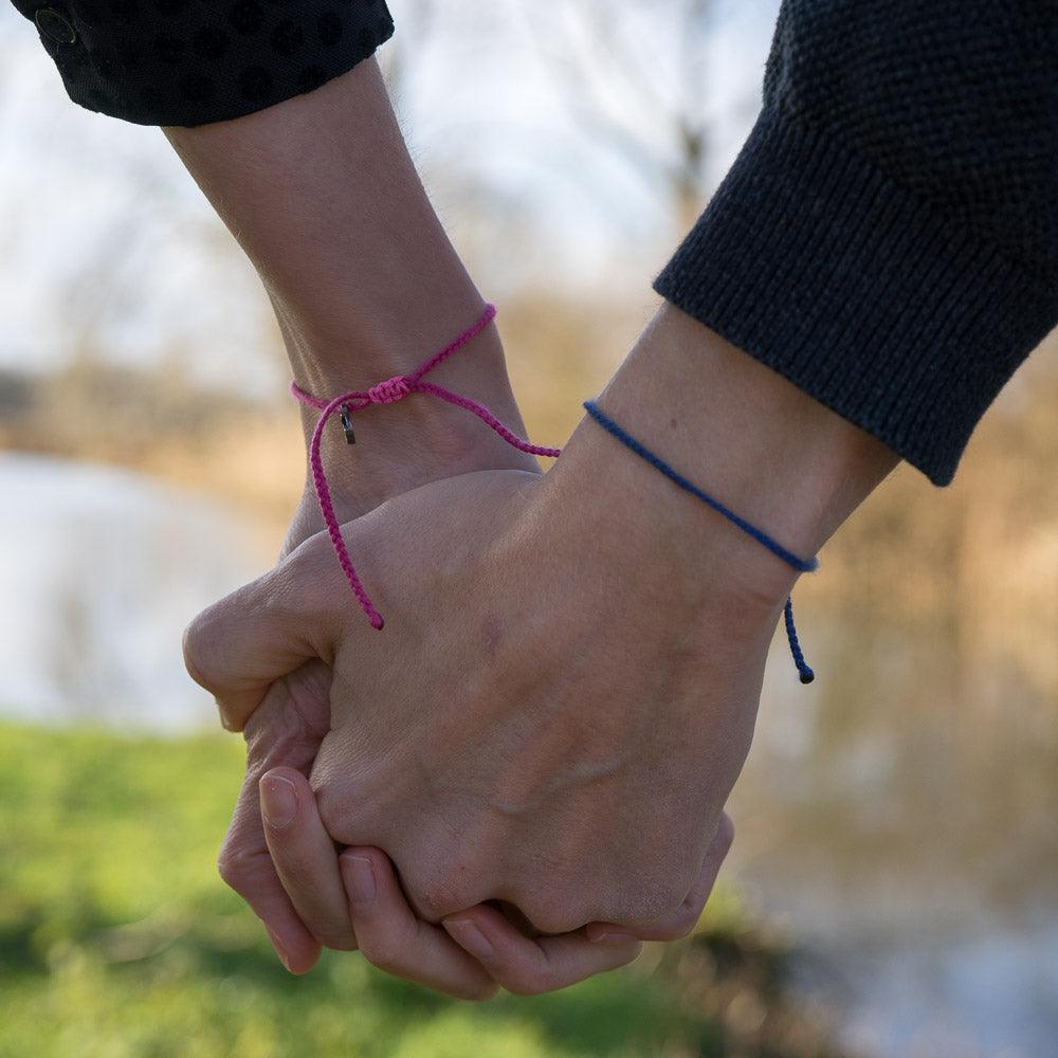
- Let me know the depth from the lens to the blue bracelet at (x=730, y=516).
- 13.4 inches
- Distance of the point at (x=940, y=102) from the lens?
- 12.3 inches
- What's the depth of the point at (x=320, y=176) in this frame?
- 15.4 inches
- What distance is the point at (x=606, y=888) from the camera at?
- 15.3 inches
